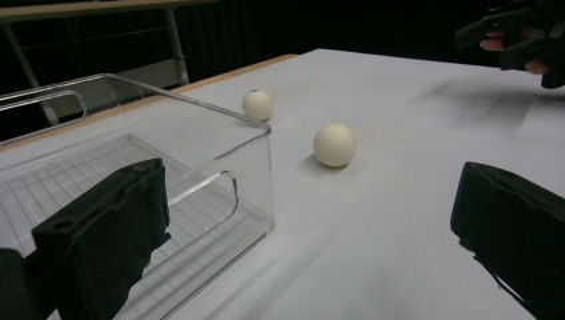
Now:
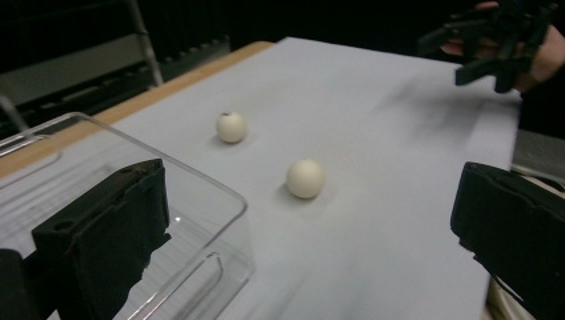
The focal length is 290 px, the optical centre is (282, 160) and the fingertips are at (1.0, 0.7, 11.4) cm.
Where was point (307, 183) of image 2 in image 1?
[336, 148]
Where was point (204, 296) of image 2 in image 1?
[216, 243]
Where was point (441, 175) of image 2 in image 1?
[488, 156]
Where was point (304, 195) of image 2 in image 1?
[332, 163]
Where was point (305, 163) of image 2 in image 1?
[336, 127]
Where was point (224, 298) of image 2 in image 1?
[238, 248]
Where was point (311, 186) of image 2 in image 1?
[341, 151]
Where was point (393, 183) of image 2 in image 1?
[432, 160]
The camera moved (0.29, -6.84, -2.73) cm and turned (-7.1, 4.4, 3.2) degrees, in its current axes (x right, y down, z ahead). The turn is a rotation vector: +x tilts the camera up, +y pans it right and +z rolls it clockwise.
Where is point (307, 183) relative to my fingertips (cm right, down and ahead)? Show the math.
Match in image 1: (336, 148)
Lens distortion: small
Without the rotation = (336, 148) rotated by (7.1, -4.4, -3.2) degrees = (312, 110)
Disparity in y = 110 − 183 = -73 px
Pixels from centre = 110 − 160 = -50 px
Depth = (focal length × move down − pixels from centre × move ahead) ÷ disparity = (290 × (-6.84) − (-50) × (-2.73)) ÷ (-73) = (-1983.6 − 136.5) ÷ (-73) = -2120.1 ÷ (-73) = 29.0 cm
Right of the camera = (x − centre x) × depth ÷ focal length = (307 − 282) × 29.0 ÷ 290 = 2.5 cm
Down from the camera = (y − centre y) × depth ÷ focal length = (183 − 160) × 29.0 ÷ 290 = 2.3 cm
From the fingertips = (right, down, depth) − fingertips = (2.5, 2.3, 29.0) − (1.0, 0.7, 11.4) = (1.5, 1.6, 17.6) cm
Is that point where the fingertips would close? no
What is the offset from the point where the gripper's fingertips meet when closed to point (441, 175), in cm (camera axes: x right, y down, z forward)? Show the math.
Match in image 1: (488, 156)
Lens distortion: small
Without the rotation = (488, 156) rotated by (7.1, -4.4, -3.2) degrees = (457, 110)
Disparity in y = 110 − 175 = -65 px
Pixels from centre = 110 − 160 = -50 px
Depth = (focal length × move down − pixels from centre × move ahead) ÷ disparity = (290 × (-6.84) − (-50) × (-2.73)) ÷ (-65) = (-1983.6 − 136.5) ÷ (-65) = -2120.1 ÷ (-65) = 32.6 cm
Right of the camera = (x − centre x) × depth ÷ focal length = (441 − 282) × 32.6 ÷ 290 = 17.9 cm
Down from the camera = (y − centre y) × depth ÷ focal length = (175 − 160) × 32.6 ÷ 290 = 1.7 cm
From the fingertips = (right, down, depth) − fingertips = (17.9, 1.7, 32.6) − (1.0, 0.7, 11.4) = (16.9, 1.0, 21.2) cm
Is that point where the fingertips would close? no
